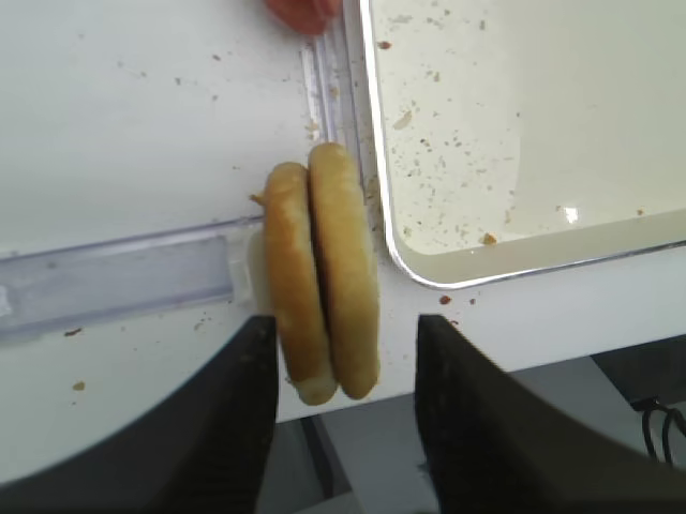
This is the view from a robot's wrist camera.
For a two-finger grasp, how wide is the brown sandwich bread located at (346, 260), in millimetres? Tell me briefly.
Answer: Around 17 mm, I'd say.
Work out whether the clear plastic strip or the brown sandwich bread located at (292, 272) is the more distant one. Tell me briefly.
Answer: The clear plastic strip is further.
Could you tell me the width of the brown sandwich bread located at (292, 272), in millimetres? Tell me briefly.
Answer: 15 mm or so.
